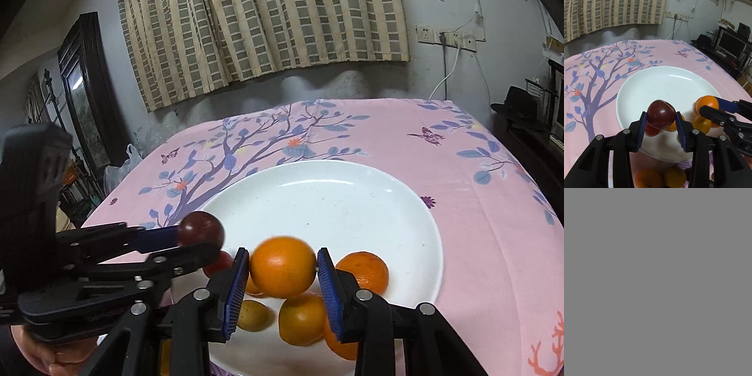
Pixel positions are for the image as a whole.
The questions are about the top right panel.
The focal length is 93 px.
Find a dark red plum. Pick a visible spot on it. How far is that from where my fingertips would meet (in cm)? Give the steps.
Where the fingertips would meet: pixel (660, 115), depth ~ 13.1 cm
Dark red plum: pixel (661, 116), depth ~ 10.5 cm
Forward = object depth - fingertip depth = 10.5 - 13.1 = -2.6 cm
Right of the fingertips ~ 0.1 cm
Down from the fingertips ~ -0.6 cm
Total distance = sqrt(forward**2 + right**2 + down**2) = sqrt((-2.6)**2 + 0.1**2 + (-0.6)**2) = 2.7 cm
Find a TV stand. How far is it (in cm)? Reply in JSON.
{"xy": [726, 58], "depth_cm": 82.8}
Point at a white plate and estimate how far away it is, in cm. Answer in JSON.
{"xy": [662, 82], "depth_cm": 26.0}
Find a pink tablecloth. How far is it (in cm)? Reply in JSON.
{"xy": [587, 82], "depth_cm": 22.4}
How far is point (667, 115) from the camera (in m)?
0.107
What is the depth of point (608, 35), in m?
0.674
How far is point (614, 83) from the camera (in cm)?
24.3
